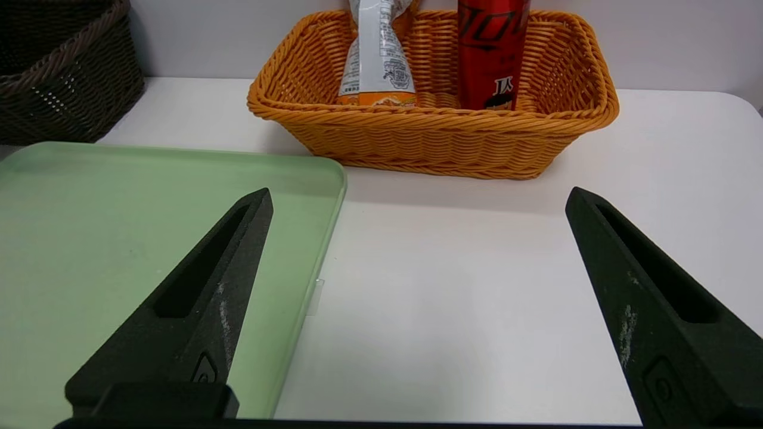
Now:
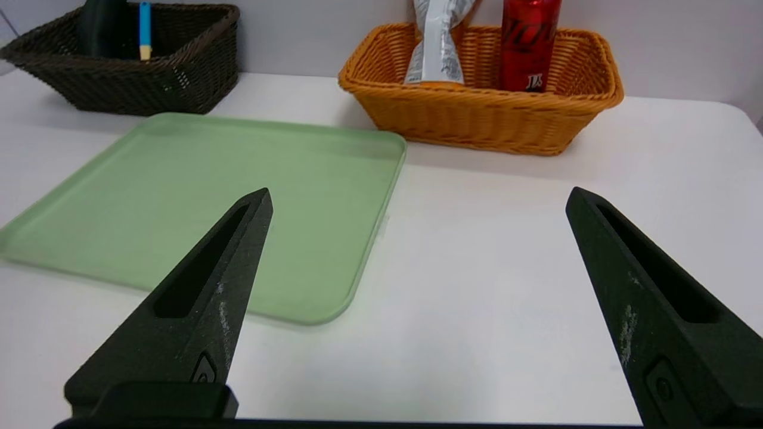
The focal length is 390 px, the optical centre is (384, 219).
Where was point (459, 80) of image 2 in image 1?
[408, 88]
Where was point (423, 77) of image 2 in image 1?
[361, 87]
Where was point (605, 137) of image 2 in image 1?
[591, 147]
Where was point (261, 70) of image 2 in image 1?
[172, 72]
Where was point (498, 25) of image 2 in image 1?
[455, 10]
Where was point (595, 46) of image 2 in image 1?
[576, 34]
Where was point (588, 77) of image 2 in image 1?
[568, 75]
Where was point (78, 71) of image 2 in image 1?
out of view
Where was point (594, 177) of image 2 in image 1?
hidden
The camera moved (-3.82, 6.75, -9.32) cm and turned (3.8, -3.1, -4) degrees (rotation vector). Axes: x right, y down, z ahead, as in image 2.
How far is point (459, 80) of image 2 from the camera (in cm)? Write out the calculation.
Same point in image 1: (408, 88)
Lens distortion: small
Corrected for the turn = (408, 88) rotated by (-3.8, 3.1, 4) degrees = (437, 118)
Disparity in y = 118 - 80 = 38 px
Pixels from centre = 118 - 219 = -101 px
Depth = (focal length · move down - pixels from centre · move ahead) / disparity = (390 · 6.75 - (-101) · (-9.32)) / 38 = (2632.5 - 941.32) / 38 = 1691.18 / 38 = 44.5 cm
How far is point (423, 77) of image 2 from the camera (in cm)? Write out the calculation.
Same point in image 1: (361, 87)
Lens distortion: small
Corrected for the turn = (361, 87) rotated by (-3.8, 3.1, 4) degrees = (391, 115)
Disparity in y = 115 - 77 = 38 px
Pixels from centre = 115 - 219 = -104 px
Depth = (focal length · move down - pixels from centre · move ahead) / disparity = (390 · 6.75 - (-104) · (-9.32)) / 38 = (2632.5 - 969.28) / 38 = 1663.22 / 38 = 43.8 cm
